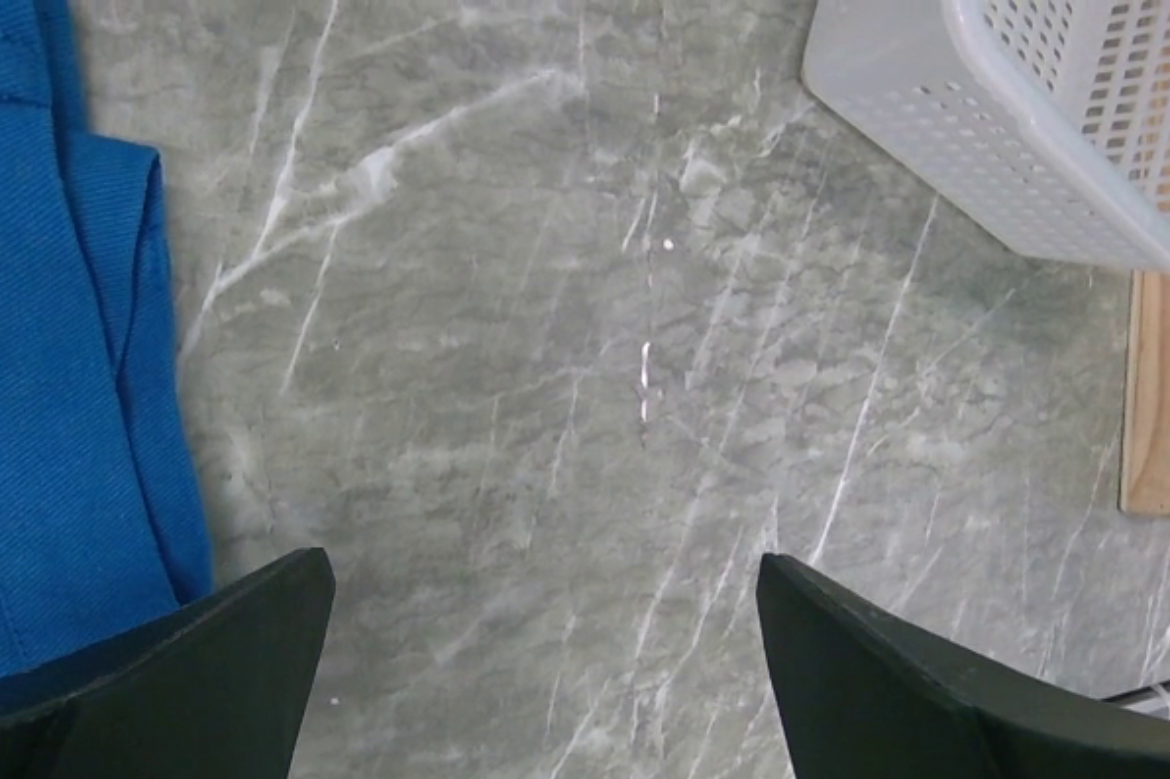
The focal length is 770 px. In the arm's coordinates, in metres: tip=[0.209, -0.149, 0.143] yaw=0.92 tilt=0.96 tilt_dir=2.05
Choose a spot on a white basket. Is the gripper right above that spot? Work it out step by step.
White basket: pixel (1049, 116)
Where the gripper would land: (355, 508)
Offset right in the picture: about 0.209 m
Offset up in the picture: about 0.139 m
Picture right, in the arm's axes = (cos(yaw), sin(yaw)) = (cos(0.92), sin(0.92)) = (0.606, 0.796)
Picture up, in the arm's axes = (-sin(yaw), cos(yaw)) = (-0.796, 0.606)
Move = offset right * picture right + offset up * picture up = 0.209 * (0.606, 0.796) + 0.139 * (-0.796, 0.606) = (0.016, 0.251) m
Target = tip + move = (0.209, -0.149) + (0.016, 0.251) = (0.225, 0.102) m
Distance to move = sqrt(0.016^2 + 0.251^2) = 0.252 m
Lined up (within 0.02 m)? 0.252 >= 0.02, so no
